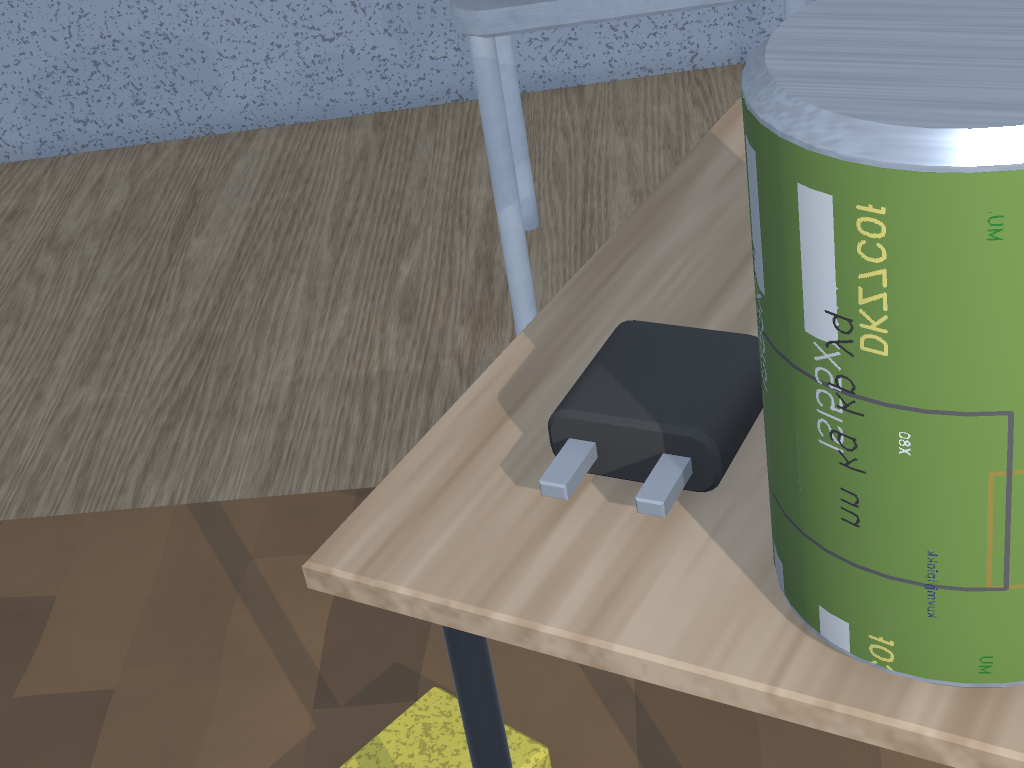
### What's the plug's width in centimeters? No need to be exact.
The physical width of the plug comes out to 4 cm.

